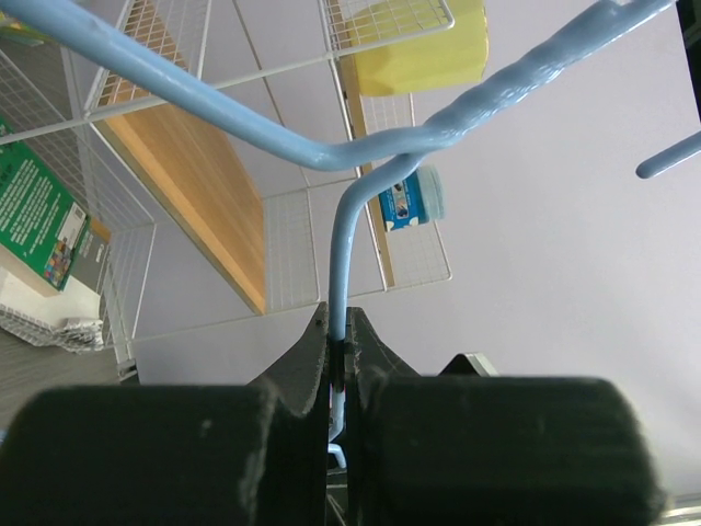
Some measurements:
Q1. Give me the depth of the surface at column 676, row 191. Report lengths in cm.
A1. 65.6 cm or so.

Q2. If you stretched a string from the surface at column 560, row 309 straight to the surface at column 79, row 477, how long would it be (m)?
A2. ~0.731 m

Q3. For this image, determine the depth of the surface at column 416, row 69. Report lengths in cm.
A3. It's about 36.0 cm away.

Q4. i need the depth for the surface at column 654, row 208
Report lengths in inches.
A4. It's about 26.0 in away.

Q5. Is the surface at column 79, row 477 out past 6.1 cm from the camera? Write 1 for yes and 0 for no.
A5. 0

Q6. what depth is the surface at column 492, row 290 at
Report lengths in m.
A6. Estimated at 0.678 m.

